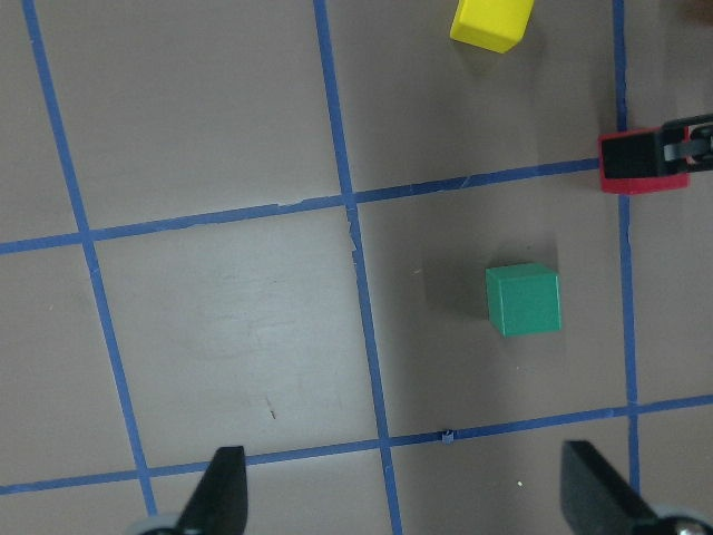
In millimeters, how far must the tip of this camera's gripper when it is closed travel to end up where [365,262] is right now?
317

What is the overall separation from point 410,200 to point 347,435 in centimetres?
23.6

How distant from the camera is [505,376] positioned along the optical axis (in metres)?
0.491

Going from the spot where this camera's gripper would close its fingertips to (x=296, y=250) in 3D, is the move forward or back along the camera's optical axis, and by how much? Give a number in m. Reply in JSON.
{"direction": "forward", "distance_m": 0.309}

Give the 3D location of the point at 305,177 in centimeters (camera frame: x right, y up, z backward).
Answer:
(-4.9, 7.9, -45.6)

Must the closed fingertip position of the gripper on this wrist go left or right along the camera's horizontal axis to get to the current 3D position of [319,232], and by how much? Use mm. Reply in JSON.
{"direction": "left", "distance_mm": 50}

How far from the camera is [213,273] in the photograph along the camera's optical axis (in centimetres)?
47.4

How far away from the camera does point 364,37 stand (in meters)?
0.432

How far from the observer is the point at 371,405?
0.498 m

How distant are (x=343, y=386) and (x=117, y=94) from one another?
33.0 cm

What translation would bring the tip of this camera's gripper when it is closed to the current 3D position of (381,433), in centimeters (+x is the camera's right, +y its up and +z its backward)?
(0.8, -10.4, -34.4)

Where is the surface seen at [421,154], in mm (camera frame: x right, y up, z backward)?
(53, 98, -451)

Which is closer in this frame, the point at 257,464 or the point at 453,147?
the point at 453,147

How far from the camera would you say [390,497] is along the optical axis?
1.700 feet

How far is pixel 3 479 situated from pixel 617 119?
2.228 feet

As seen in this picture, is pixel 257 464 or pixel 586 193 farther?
pixel 257 464

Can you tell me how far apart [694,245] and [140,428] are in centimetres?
54.9

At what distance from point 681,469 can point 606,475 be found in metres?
0.489

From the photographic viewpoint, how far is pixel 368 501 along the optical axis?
1.703 ft

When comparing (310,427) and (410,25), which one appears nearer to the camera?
(410,25)

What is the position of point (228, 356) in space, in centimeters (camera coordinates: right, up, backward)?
(-12.6, -8.5, -49.0)

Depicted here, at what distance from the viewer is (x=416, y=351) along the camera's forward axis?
0.487 metres

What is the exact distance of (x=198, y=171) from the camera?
0.456 metres

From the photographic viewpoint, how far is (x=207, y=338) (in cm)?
48.6

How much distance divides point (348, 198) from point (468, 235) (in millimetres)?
113
